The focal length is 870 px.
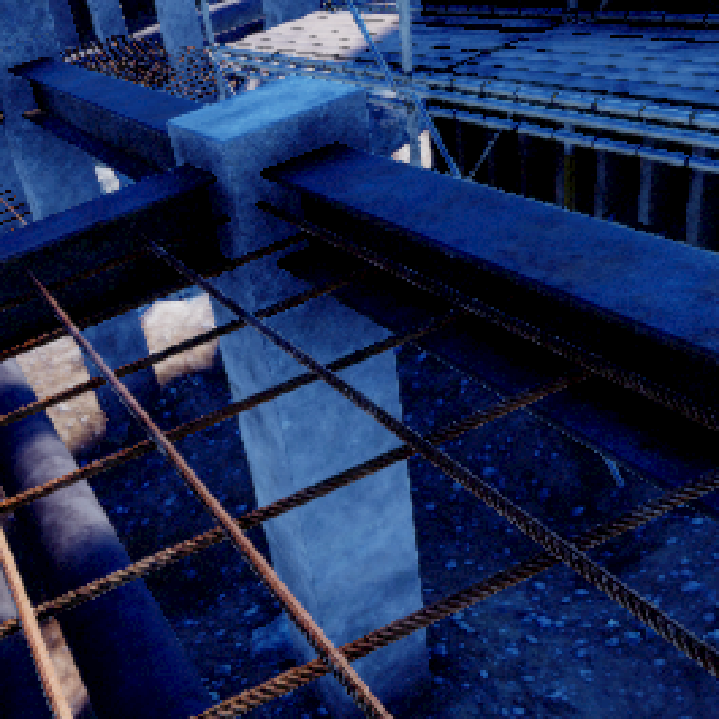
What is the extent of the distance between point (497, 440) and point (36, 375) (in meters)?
6.01

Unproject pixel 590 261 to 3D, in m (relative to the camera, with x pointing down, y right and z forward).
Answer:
(-0.20, 0.52, 2.34)

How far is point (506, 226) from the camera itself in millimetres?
2617

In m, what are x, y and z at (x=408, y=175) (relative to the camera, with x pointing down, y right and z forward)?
(-0.58, 0.12, 3.14)

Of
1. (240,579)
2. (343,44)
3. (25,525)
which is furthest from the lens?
(343,44)

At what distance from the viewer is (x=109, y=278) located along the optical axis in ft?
11.8

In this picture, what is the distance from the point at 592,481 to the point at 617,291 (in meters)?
4.99

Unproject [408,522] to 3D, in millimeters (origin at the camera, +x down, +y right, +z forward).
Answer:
(864, 233, 4611)

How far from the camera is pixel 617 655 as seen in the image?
542 centimetres

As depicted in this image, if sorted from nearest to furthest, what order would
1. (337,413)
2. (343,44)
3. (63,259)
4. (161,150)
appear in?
(63,259)
(337,413)
(161,150)
(343,44)

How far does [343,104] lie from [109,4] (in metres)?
20.6

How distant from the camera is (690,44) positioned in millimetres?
6880

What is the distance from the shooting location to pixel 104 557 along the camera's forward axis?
19.0ft

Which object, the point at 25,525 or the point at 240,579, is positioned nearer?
the point at 25,525

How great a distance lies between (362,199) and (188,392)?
21.5 ft

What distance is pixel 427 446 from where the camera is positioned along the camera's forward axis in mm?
1928

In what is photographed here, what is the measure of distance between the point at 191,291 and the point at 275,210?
30.3 ft

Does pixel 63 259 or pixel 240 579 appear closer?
pixel 63 259

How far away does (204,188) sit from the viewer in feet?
12.2

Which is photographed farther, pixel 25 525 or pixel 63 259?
pixel 25 525

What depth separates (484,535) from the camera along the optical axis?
6.81 metres

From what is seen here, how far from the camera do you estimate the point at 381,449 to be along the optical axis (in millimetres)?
4331

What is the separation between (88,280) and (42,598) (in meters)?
5.37
